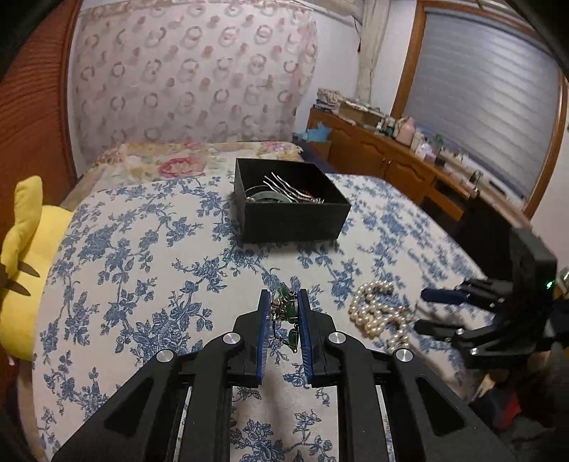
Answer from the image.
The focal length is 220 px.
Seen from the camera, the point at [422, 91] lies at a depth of 131cm.
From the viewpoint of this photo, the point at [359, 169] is 166cm away.
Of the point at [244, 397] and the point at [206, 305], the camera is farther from the point at [206, 305].
